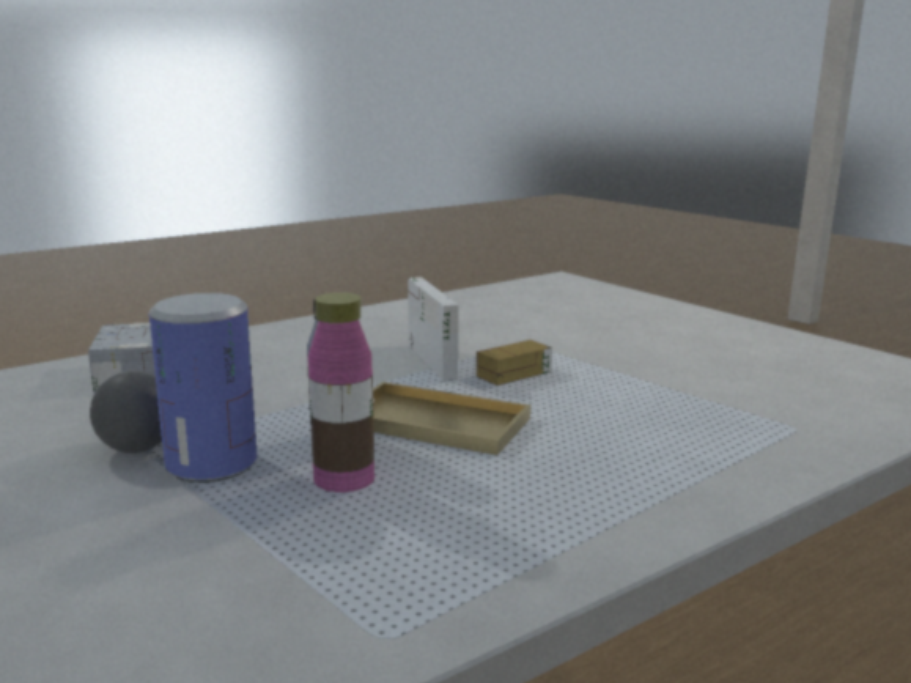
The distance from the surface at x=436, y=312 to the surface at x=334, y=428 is 9.8 inches.
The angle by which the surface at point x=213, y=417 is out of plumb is 0°.
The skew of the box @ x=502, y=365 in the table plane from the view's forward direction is 53°.
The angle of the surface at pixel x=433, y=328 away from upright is 0°.
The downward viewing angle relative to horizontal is 17°.
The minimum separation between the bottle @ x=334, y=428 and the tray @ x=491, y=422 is 2.3 inches.
